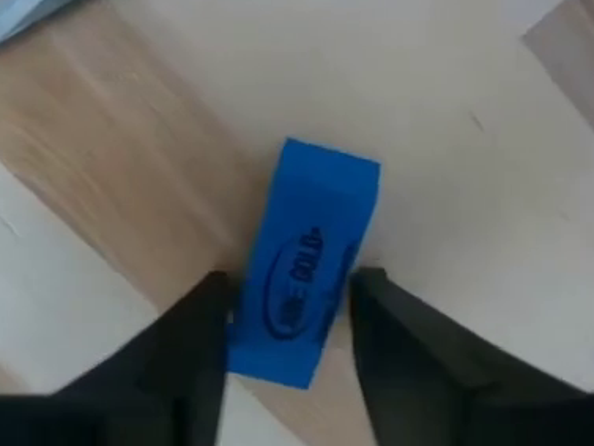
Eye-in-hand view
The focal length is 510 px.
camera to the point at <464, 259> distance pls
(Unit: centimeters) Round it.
10

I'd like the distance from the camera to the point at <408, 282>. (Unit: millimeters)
98

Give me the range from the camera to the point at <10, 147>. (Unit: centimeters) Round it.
8

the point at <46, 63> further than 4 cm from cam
Yes

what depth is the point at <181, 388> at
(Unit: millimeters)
61

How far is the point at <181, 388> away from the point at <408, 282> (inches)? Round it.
2

